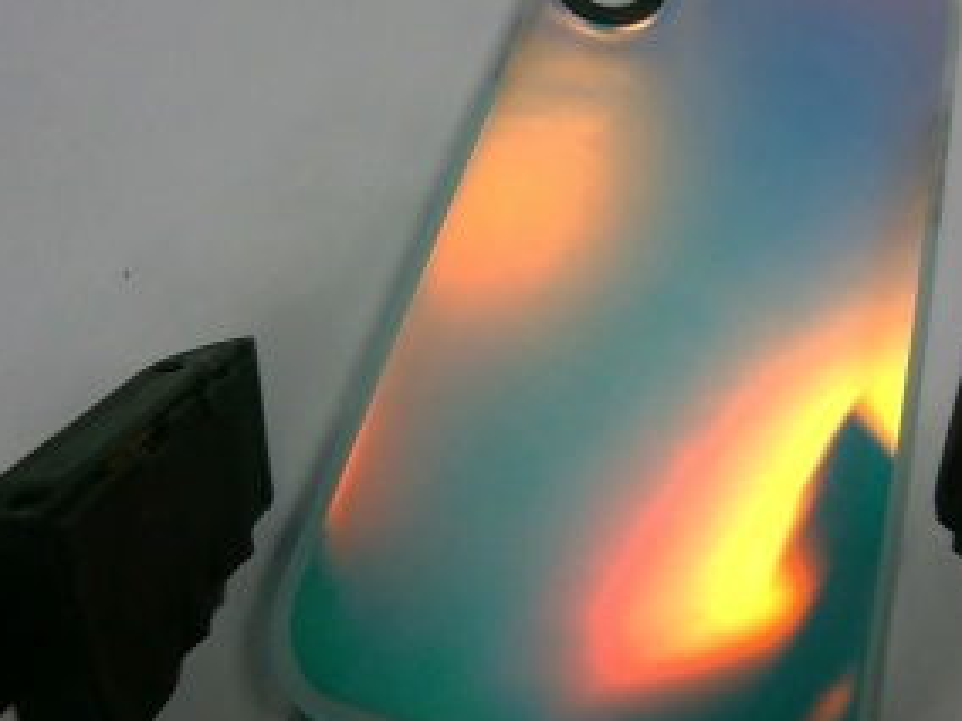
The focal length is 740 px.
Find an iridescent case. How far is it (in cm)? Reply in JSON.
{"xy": [587, 580], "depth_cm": 10.2}
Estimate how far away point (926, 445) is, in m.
0.11
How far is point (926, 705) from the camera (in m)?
0.10
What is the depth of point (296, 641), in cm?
9.8
